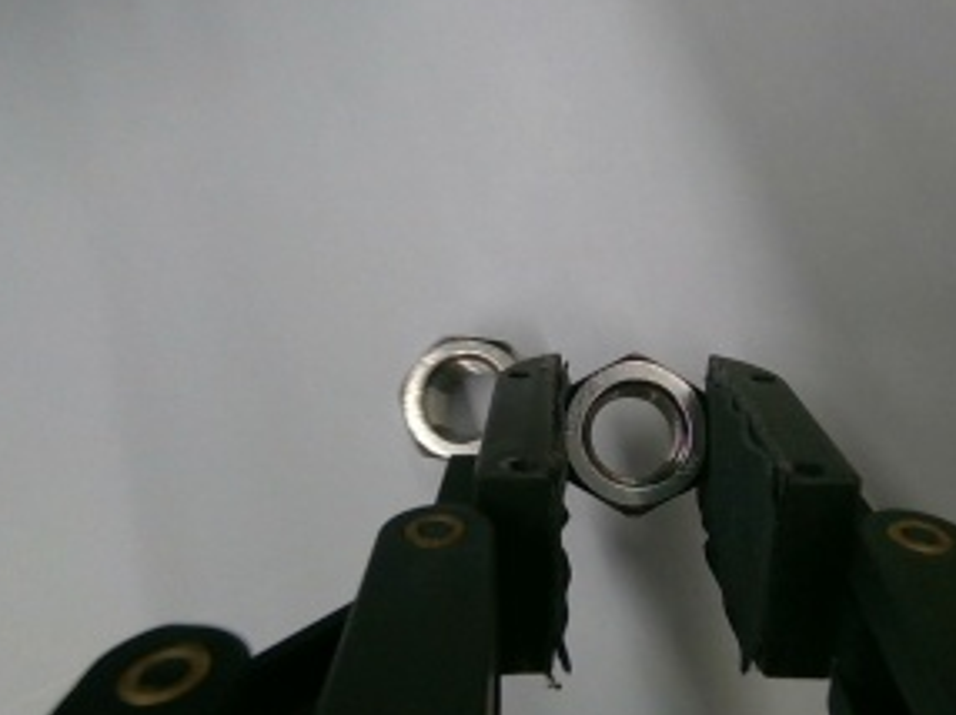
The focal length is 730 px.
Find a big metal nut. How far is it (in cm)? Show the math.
Pixel: (459, 359)
Edges: (425, 452), (474, 338)
Apparent size = √((474 − 425)² + (452 − 338)²) = 124 px
Physical size ≈ 2.1 cm
Depth = focal length × physical size / apparent size = 730 × 2.1 / 124 = 12.4 cm
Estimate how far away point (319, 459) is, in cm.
13.1
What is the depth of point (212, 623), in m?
0.13
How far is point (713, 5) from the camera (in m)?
0.14
